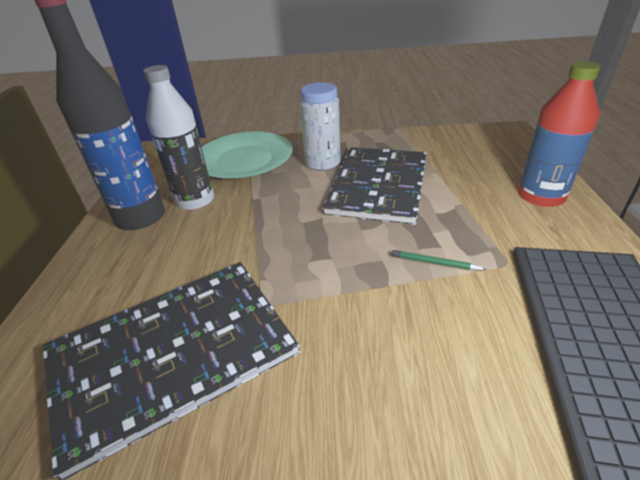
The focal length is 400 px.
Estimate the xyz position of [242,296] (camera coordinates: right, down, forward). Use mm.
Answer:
(-89, 64, 461)

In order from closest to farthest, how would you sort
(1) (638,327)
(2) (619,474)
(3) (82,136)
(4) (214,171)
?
1. (2) (619,474)
2. (1) (638,327)
3. (3) (82,136)
4. (4) (214,171)

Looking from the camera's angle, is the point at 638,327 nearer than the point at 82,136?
Yes

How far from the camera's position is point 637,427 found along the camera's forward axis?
0.32m

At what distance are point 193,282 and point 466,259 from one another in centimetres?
33.4

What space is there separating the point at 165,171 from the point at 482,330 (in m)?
0.47

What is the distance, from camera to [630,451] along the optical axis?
305 millimetres

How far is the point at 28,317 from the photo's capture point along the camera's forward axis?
0.47m

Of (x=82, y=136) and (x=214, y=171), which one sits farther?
(x=214, y=171)

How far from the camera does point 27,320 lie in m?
0.47

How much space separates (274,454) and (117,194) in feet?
1.33

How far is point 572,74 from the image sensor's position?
19.39 inches

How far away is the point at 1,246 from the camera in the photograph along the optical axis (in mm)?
707

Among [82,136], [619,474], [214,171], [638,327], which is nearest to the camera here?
[619,474]

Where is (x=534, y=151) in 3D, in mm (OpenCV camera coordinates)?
(291, -120, 554)

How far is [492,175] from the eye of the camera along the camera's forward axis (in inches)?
25.70

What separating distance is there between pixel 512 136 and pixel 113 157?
0.67 metres

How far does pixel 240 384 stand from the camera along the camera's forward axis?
385 mm

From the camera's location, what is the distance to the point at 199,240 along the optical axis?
0.56 meters

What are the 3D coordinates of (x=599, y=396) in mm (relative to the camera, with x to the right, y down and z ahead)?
(236, 132, 343)

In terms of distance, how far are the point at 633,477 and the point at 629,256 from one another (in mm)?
266

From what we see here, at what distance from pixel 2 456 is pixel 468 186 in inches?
25.19

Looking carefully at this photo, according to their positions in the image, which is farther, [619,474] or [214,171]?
[214,171]
